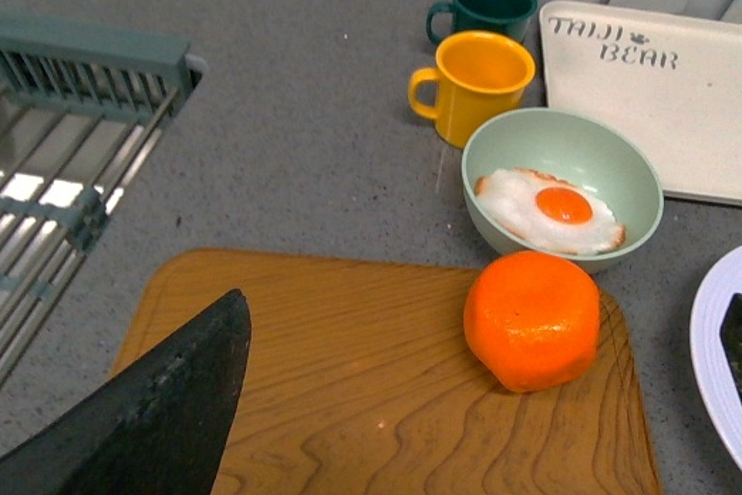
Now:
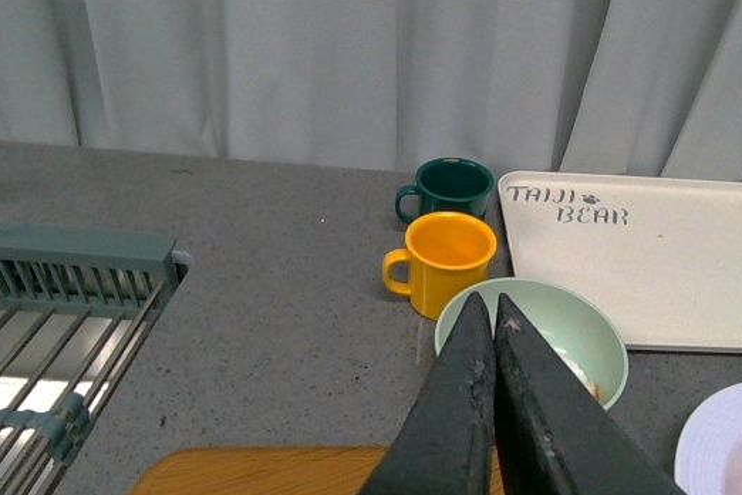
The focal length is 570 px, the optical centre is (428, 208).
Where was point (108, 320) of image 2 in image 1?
[123, 125]
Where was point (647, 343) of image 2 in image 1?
[679, 191]
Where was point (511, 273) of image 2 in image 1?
[544, 107]
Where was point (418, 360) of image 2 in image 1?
[439, 186]
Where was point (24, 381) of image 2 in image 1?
[43, 178]
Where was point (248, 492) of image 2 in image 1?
[262, 293]
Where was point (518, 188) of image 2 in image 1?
[560, 19]
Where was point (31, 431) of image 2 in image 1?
[54, 223]
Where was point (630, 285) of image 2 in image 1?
[669, 131]
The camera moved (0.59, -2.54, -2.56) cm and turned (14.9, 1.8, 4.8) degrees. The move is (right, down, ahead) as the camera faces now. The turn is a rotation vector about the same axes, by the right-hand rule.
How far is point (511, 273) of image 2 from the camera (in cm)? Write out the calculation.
Match in image 1: (544, 107)
Lens distortion: small
Corrected for the turn = (544, 107) rotated by (-14.9, -1.8, -4.8) degrees = (521, 248)
Disparity in y = 248 - 273 = -25 px
Pixels from centre = 248 - 208 = 40 px
Depth = (focal length * move down - pixels from centre * move ahead) / disparity = (570 * (-2.54) - 40 * (-2.56)) / (-25) = (-1447.8 - (-102.4)) / (-25) = -1345.4 / (-25) = 53.8 cm
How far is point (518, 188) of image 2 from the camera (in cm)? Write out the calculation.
Match in image 1: (560, 19)
Lens distortion: small
Corrected for the turn = (560, 19) rotated by (-14.9, -1.8, -4.8) degrees = (526, 165)
Disparity in y = 165 - 188 = -23 px
Pixels from centre = 165 - 208 = -43 px
Depth = (focal length * move down - pixels from centre * move ahead) / disparity = (570 * (-2.54) - (-43) * (-2.56)) / (-23) = (-1447.8 - 110.08) / (-23) = -1557.88 / (-23) = 67.7 cm
